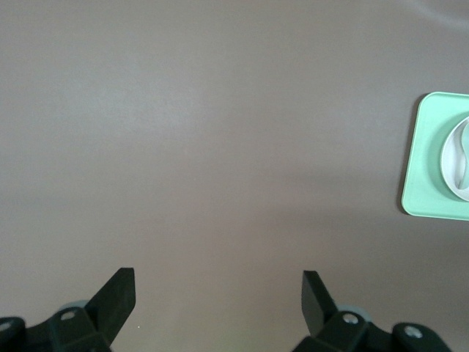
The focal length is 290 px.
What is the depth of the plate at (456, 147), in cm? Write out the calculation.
Physical size ≈ 13.8 cm
Edges: (454, 127), (454, 193)
Size in the image = 193 − 127 = 66 px
Depth = focal length × physical size / size in the image = 290 × 13.8 / 66 = 60.6 cm
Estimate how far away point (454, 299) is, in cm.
65.8
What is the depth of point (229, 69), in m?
0.587
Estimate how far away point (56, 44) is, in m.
0.579
